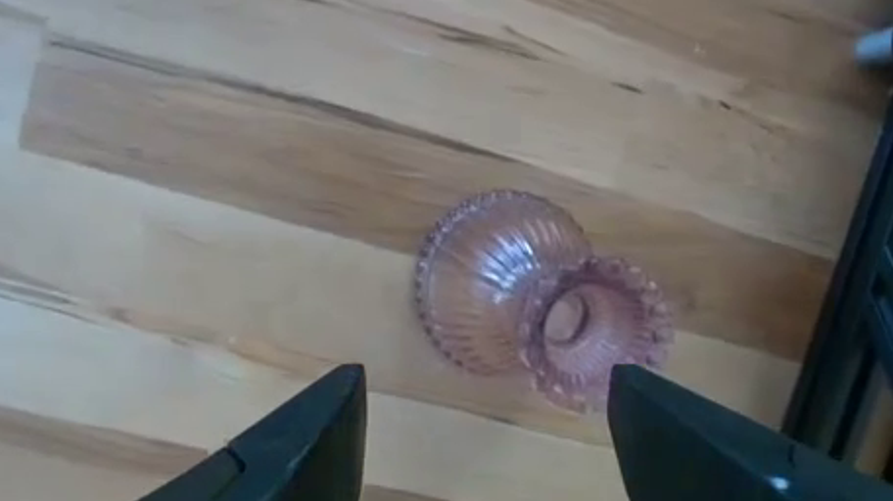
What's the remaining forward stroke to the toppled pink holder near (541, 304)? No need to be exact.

6 cm.

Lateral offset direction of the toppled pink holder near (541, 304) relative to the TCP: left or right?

Right.

